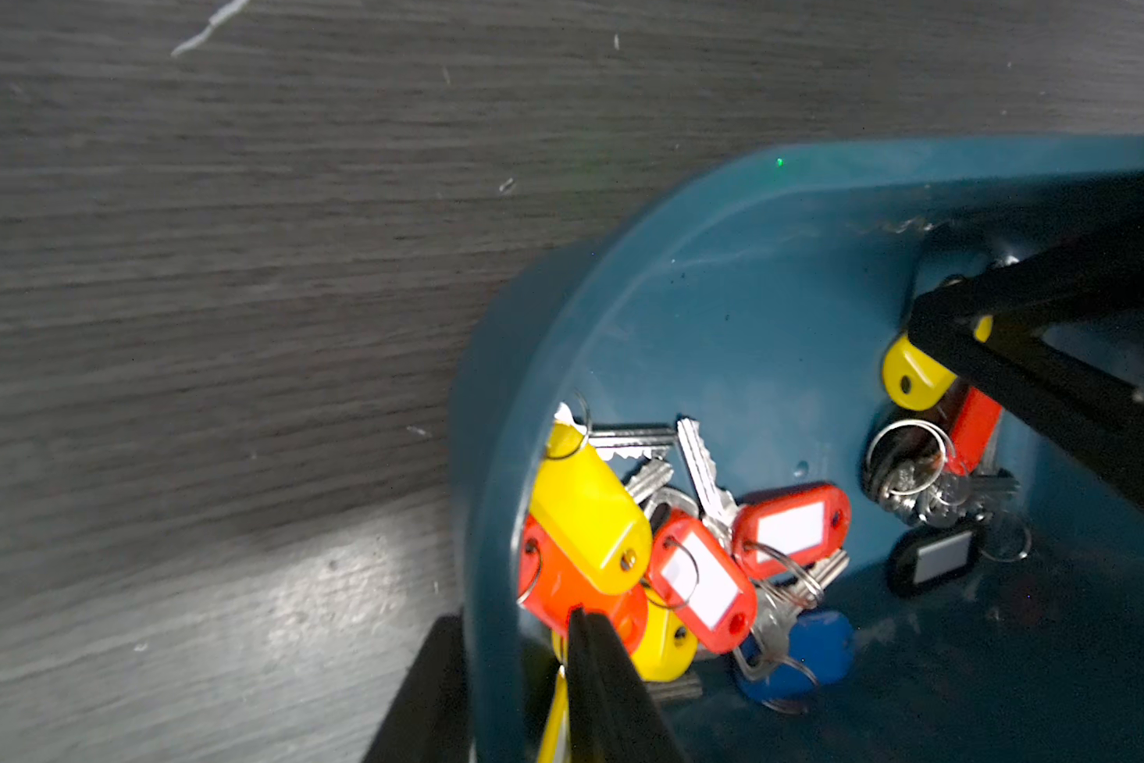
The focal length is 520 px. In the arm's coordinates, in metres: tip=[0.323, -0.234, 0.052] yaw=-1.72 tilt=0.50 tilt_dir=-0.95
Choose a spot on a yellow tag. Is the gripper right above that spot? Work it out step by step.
Yellow tag: at (585, 509)
Spot straight below the gripper: (452, 558)
Gap right in the picture ~ 0.023 m
Gap up in the picture ~ 0.017 m
Picture right, in the arm's axes = (cos(yaw), sin(yaw)) = (cos(-1.72), sin(-1.72)) = (-0.149, -0.989)
Picture up, in the arm's axes = (-sin(yaw), cos(yaw)) = (0.989, -0.149)
Move = gap right * picture right + gap up * picture up = 0.023 * (-0.149, -0.989) + 0.017 * (0.989, -0.149) = (0.013, -0.025) m
Goal = tip + move = (0.323, -0.234) + (0.013, -0.025) = (0.336, -0.259) m
Length of the move = sqrt(0.013**2 + (-0.025)**2) = 0.028 m
Lined up (within 0.02 m)? 0.028 >= 0.02, so no
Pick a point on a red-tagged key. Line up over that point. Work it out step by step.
Red-tagged key: at (699, 580)
Spot straight below the gripper: (452, 558)
Gap right in the picture ~ 0.058 m
Gap up in the picture ~ -0.007 m
Picture right, in the arm's axes = (cos(yaw), sin(yaw)) = (cos(-1.72), sin(-1.72)) = (-0.149, -0.989)
Picture up, in the arm's axes = (-sin(yaw), cos(yaw)) = (0.989, -0.149)
Move = gap right * picture right + gap up * picture up = 0.058 * (-0.149, -0.989) + (-0.007) * (0.989, -0.149) = (-0.016, -0.056) m
Goal = tip + move = (0.323, -0.234) + (-0.016, -0.056) = (0.307, -0.290) m
Length of the move = sqrt((-0.016)**2 + (-0.056)**2) = 0.058 m
Lined up before the move (within 0.02 m)? 0.058 >= 0.02, so no
